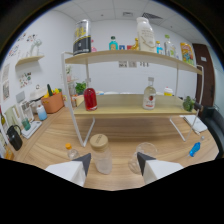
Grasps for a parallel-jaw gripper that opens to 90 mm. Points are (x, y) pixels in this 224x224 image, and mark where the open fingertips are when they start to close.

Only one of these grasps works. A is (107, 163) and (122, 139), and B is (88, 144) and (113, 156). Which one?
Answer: B

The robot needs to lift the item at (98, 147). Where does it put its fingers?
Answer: [[88, 151], [113, 147]]

